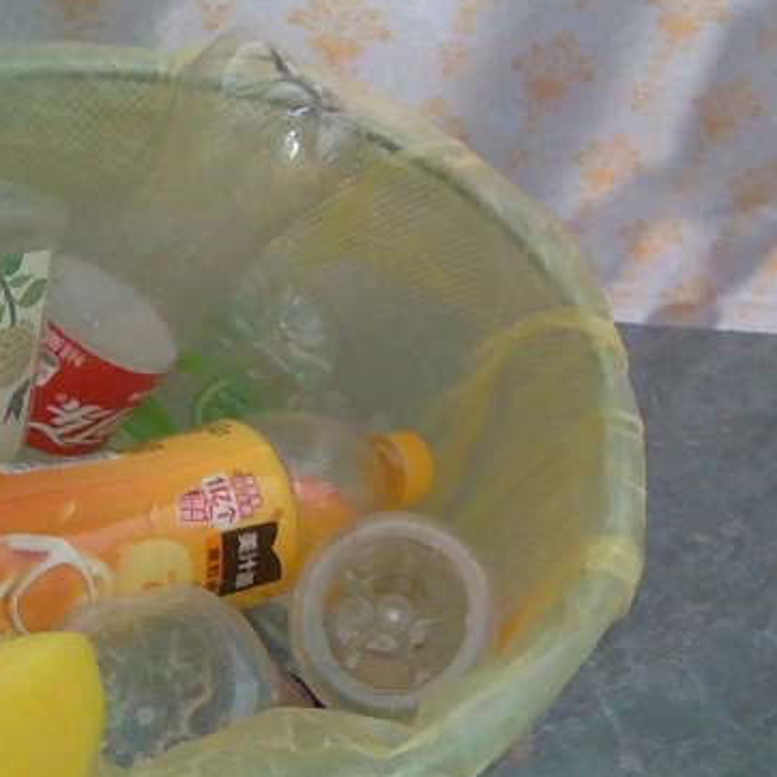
> How far ahead, along the approach direction, is the orange-labelled bottle at (104, 544) from the gripper fingers (millimeters)? No need to be exact.
110 millimeters.
> The gripper must shift which way to line up with the orange-labelled bottle at (104, 544), left or right?
Left.
